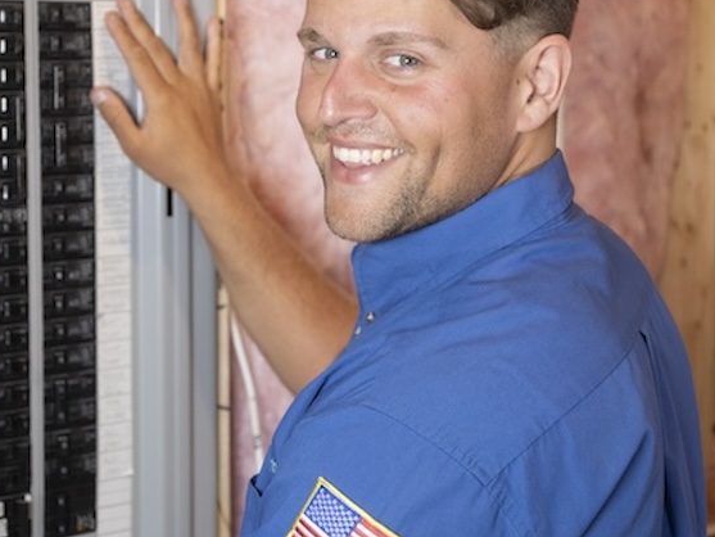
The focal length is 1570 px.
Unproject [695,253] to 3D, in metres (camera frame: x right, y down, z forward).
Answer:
(0.49, -0.02, 2.30)

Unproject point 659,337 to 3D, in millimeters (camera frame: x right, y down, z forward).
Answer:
(277, 63, 1455)

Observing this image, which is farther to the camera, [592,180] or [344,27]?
[592,180]

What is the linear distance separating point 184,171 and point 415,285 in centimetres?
38

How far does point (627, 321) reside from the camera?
4.31 feet

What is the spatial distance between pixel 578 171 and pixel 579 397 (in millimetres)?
913

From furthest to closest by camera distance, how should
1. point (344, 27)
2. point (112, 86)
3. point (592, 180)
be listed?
point (592, 180), point (112, 86), point (344, 27)

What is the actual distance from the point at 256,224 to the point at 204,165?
92 mm

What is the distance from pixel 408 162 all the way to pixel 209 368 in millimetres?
516

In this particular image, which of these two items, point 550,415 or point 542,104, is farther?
point 542,104

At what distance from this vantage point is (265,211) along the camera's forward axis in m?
1.77

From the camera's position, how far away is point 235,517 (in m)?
1.85

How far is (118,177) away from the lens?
1.68 m

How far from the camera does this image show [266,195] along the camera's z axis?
1.83 m

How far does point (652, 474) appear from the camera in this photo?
1240mm

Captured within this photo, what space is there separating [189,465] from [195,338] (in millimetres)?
145

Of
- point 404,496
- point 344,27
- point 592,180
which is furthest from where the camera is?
point 592,180

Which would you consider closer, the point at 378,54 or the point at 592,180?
the point at 378,54

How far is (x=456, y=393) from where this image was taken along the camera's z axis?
45.3 inches

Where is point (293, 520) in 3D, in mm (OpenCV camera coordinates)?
(-47, 185, 1150)

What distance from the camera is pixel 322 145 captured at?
4.67 ft

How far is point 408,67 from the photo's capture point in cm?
135

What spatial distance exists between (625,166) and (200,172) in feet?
2.29
